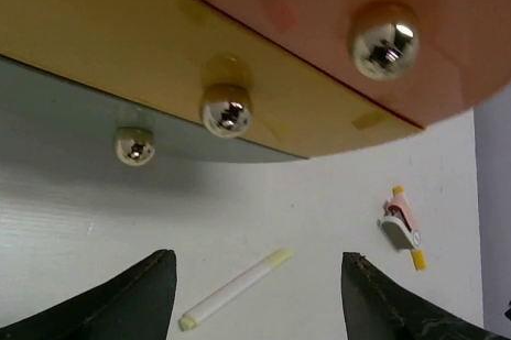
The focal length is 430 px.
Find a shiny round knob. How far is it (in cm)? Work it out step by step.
Location: (384, 42)
Endpoints: (384, 4), (384, 79)
Apparent size = 79 - 4 = 75 px
Real size: about 2.2 cm
Depth = focal length * real size / apparent size = 430 * 2.2 / 75 = 12.6 cm
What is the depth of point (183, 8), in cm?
13.0
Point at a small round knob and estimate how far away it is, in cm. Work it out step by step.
Location: (134, 150)
Endpoints: (115, 146), (153, 146)
Apparent size = 153 - 115 = 38 px
Real size: about 2.0 cm
Depth = focal length * real size / apparent size = 430 * 2.0 / 38 = 22.6 cm
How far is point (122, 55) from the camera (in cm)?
15.5
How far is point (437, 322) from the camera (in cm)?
8.4
